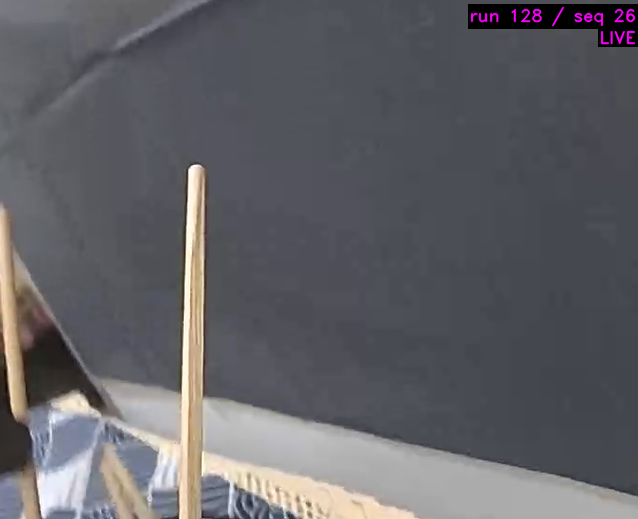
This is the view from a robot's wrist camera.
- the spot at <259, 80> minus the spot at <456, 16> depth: 7.7 cm
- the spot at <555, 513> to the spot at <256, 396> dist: 27.0 cm
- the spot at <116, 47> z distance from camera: 35.0 cm
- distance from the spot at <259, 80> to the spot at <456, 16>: 11.9 cm
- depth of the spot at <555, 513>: 31.2 cm
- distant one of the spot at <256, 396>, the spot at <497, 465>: The spot at <256, 396>
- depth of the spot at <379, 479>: 38.7 cm
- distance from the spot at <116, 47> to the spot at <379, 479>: 34.1 cm
